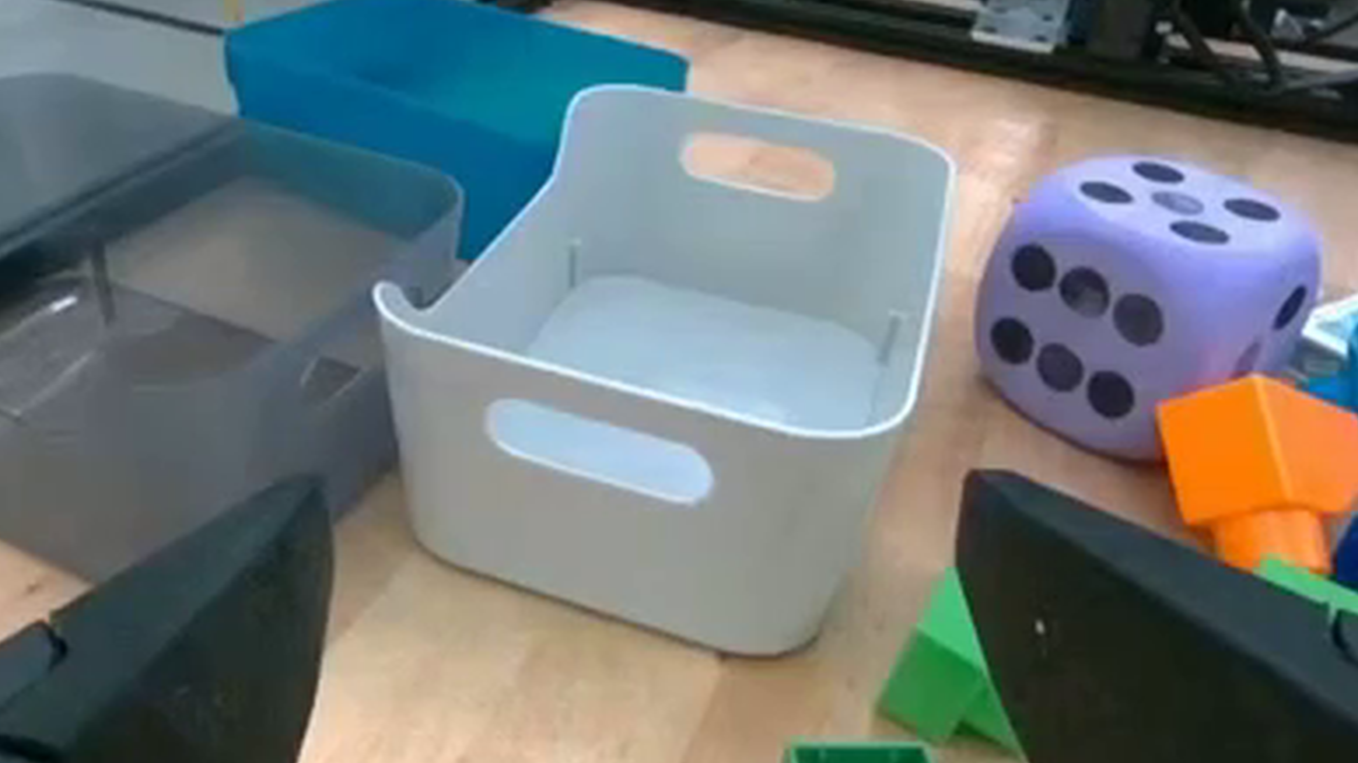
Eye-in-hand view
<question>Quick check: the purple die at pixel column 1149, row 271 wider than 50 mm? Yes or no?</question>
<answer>yes</answer>
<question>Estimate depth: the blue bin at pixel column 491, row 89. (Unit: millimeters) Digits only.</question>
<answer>568</answer>
